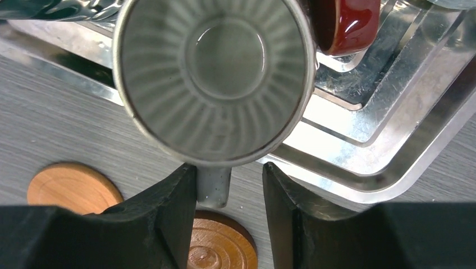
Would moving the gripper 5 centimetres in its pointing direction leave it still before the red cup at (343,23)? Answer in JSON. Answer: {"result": false}
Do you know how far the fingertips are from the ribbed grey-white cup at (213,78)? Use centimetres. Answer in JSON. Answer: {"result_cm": 5.4}
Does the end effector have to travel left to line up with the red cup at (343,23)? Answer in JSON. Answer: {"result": false}
